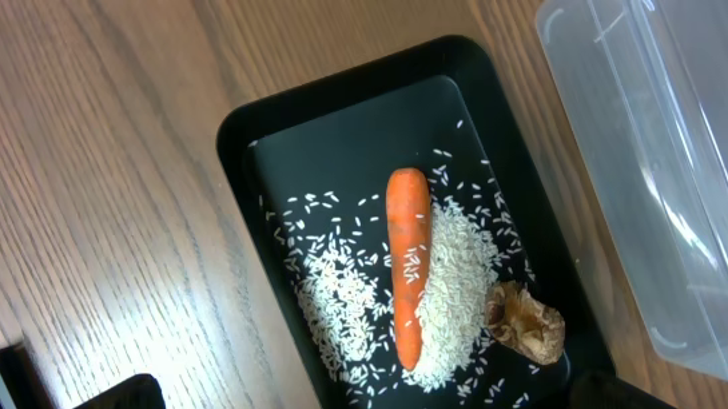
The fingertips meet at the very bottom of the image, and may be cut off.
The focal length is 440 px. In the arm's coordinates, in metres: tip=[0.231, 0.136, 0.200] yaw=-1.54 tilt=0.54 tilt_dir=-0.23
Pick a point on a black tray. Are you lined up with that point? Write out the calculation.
Black tray: at (319, 139)
Spot straight below the gripper: (322, 308)
Error right in the image ≈ -0.003 m
Error up in the image ≈ 0.118 m
Image right, in the arm's axes = (cos(yaw), sin(yaw)) = (cos(-1.54), sin(-1.54)) = (0.031, -1.000)
Image up, in the arm's axes = (-sin(yaw), cos(yaw)) = (1.000, 0.031)
Move = error right · image right + error up · image up = -0.003 · (0.031, -1.000) + 0.118 · (1.000, 0.031) = (0.118, 0.007) m
New position = tip + move = (0.231, 0.136) + (0.118, 0.007) = (0.349, 0.143) m
Distance to move = √(0.118² + 0.007²) = 0.118 m
Lined up (within 0.02 m)? 0.118 ≥ 0.02, so no
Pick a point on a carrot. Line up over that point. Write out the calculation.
Carrot: at (409, 198)
Spot straight below the gripper: (322, 308)
Error right in the image ≈ 0.055 m
Error up in the image ≈ 0.074 m
Image right, in the arm's axes = (cos(yaw), sin(yaw)) = (cos(-1.54), sin(-1.54)) = (0.031, -1.000)
Image up, in the arm's axes = (-sin(yaw), cos(yaw)) = (1.000, 0.031)
Move = error right · image right + error up · image up = 0.055 · (0.031, -1.000) + 0.074 · (1.000, 0.031) = (0.076, -0.053) m
New position = tip + move = (0.231, 0.136) + (0.076, -0.053) = (0.307, 0.083) m
Distance to move = √(0.076² + (-0.053)²) = 0.093 m
Lined up before moving (within 0.02 m)? 0.093 ≥ 0.02, so no
